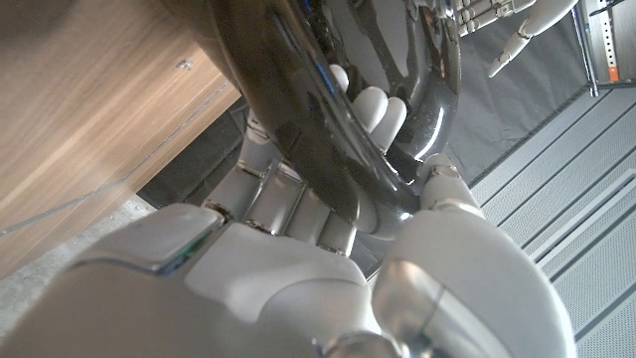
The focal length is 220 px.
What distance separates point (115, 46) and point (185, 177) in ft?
2.182

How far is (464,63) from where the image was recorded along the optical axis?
0.822 metres

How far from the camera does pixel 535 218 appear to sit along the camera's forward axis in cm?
143.9

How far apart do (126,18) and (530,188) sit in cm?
209.7

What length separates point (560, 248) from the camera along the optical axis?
1321 mm

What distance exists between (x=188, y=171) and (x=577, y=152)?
2.346 metres

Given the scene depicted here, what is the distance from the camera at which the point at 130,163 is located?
39.7 cm

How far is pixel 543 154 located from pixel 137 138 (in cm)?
226.3

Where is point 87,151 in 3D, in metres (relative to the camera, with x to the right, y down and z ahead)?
(-0.255, -0.035, 0.240)

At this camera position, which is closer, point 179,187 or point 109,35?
point 109,35

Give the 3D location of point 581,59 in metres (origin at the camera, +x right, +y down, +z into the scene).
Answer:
(1.072, -0.486, 0.911)

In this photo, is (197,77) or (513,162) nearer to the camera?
(197,77)

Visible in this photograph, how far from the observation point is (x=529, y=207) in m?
1.479

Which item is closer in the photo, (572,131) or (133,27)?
(133,27)

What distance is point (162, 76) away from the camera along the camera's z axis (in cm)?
23.1

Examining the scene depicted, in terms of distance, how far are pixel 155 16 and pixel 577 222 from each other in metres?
2.093

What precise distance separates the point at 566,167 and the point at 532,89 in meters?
1.038

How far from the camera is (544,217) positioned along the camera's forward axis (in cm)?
142.5

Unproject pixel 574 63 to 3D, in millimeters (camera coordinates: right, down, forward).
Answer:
(1043, -471, 911)

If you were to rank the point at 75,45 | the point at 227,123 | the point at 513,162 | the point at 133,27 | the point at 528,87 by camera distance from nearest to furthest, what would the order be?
the point at 75,45 → the point at 133,27 → the point at 227,123 → the point at 528,87 → the point at 513,162

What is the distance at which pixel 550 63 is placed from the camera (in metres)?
0.891

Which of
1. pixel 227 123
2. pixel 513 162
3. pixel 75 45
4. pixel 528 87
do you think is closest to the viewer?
pixel 75 45

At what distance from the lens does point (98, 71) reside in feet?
0.517
